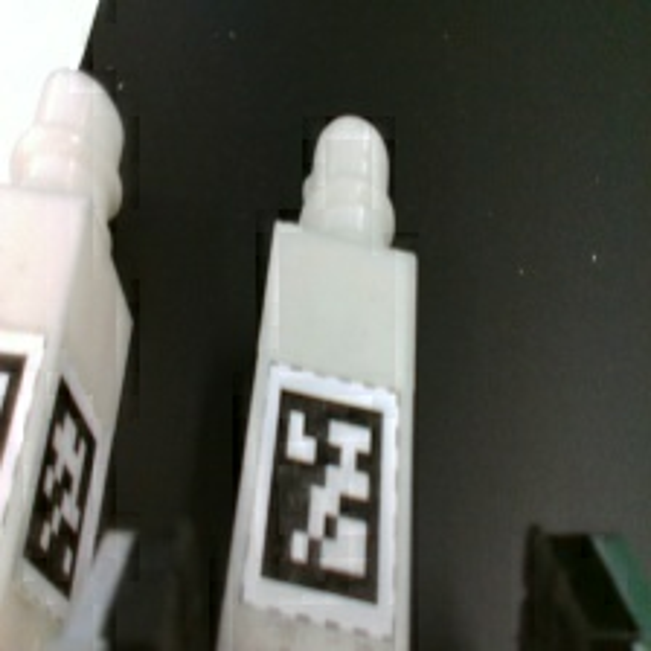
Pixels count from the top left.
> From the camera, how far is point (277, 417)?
It's about 85 millimeters away.
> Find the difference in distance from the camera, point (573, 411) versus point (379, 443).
Point (573, 411) is farther by 38 millimeters.
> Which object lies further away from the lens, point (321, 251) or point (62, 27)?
The more distant is point (62, 27).
